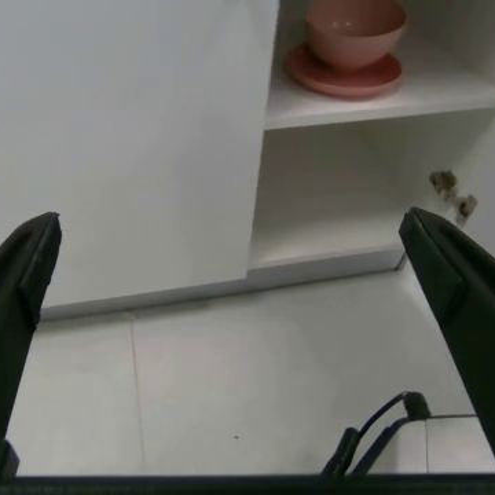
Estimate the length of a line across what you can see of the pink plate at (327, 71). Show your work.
Actual size: about 16.2 cm
Edge pixels: (287, 66), (398, 80)
Size in the image = sqrt((398 - 287)^2 + (80 - 66)^2) = 112 px
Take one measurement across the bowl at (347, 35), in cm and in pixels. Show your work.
Actual size: about 12.9 cm
Edge pixels: (308, 35), (402, 35)
Size in the image = 402 - 308 = 94 px
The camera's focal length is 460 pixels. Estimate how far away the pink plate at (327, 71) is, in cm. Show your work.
Distance = focal length * actual size / size in the image = 460 * 16.2 / 112 = 66.5 cm
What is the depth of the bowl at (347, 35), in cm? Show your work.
Distance = focal length * actual size / size in the image = 460 * 12.9 / 94 = 63.1 cm
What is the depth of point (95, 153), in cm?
58.0
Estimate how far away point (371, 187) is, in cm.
95.4
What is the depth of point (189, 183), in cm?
64.3
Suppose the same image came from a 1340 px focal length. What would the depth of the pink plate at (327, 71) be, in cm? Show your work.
Distance = focal length * actual size / size in the image = 1340 * 16.2 / 112 = 193.8 cm
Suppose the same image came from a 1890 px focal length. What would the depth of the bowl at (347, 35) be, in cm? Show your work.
Distance = focal length * actual size / size in the image = 1890 * 12.9 / 94 = 259.4 cm
